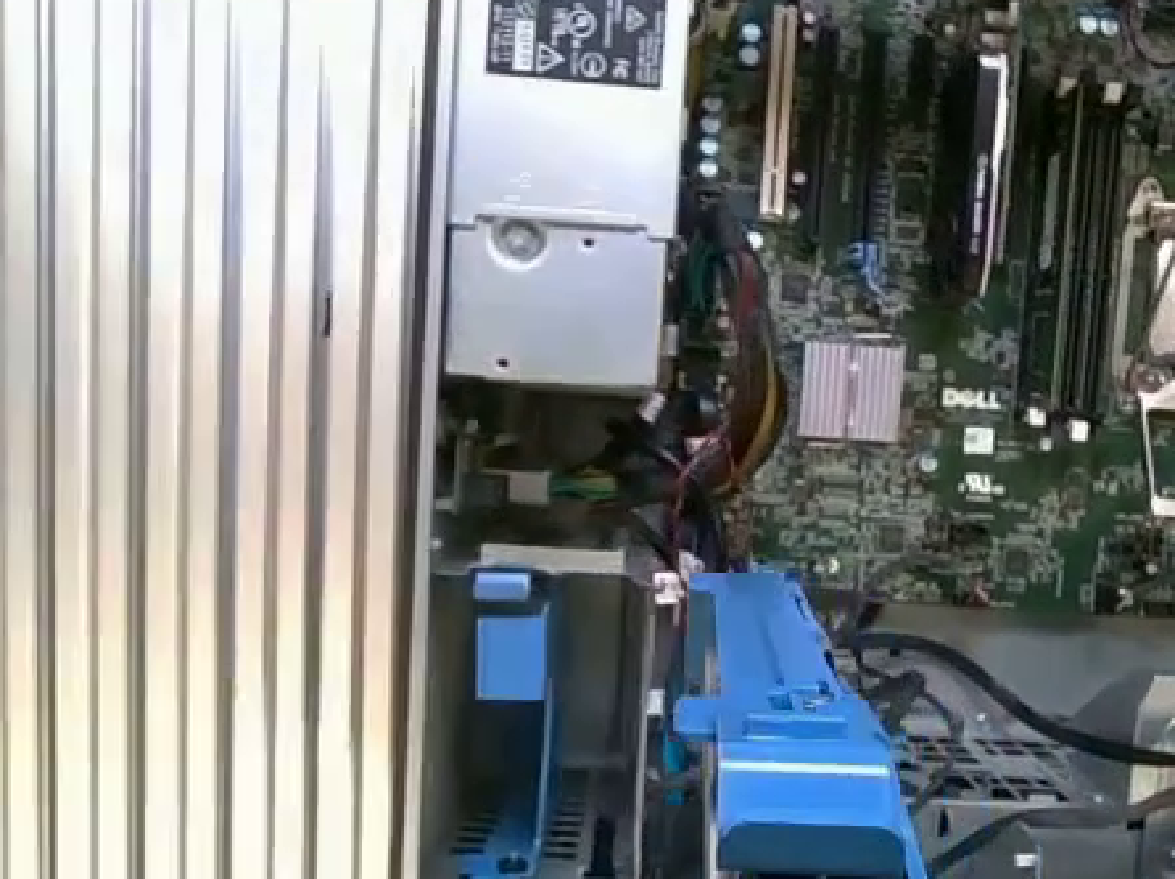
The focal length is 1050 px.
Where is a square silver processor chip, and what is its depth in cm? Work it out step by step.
Location: (851, 378)
Edge pixels: (802, 388), (902, 393)
Apparent size = sqrt((902 - 802)^2 + (393 - 388)^2) = 100 px
Actual size ≈ 4.4 cm
Depth = focal length * actual size / apparent size = 1050 * 4.4 / 100 = 46.2 cm
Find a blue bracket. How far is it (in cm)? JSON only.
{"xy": [516, 608], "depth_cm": 32.6}
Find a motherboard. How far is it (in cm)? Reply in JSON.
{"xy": [1068, 199], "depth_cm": 46.1}
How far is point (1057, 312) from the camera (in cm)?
46.6
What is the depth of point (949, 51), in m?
0.46
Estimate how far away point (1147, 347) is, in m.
0.47
